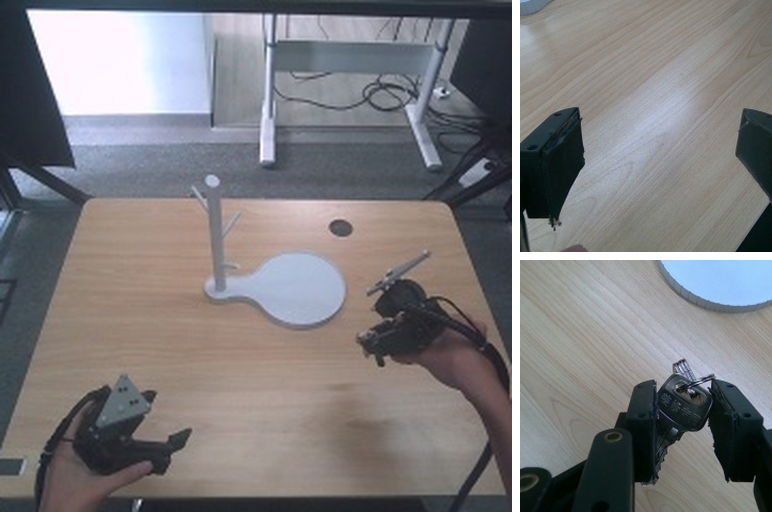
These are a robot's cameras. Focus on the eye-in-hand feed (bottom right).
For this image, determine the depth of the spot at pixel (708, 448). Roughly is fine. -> 0.22 m
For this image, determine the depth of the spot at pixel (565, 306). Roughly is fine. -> 0.25 m
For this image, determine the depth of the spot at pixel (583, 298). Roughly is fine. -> 0.25 m
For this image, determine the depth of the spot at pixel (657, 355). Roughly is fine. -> 0.24 m
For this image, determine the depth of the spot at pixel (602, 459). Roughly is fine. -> 0.06 m
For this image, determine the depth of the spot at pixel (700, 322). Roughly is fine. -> 0.24 m
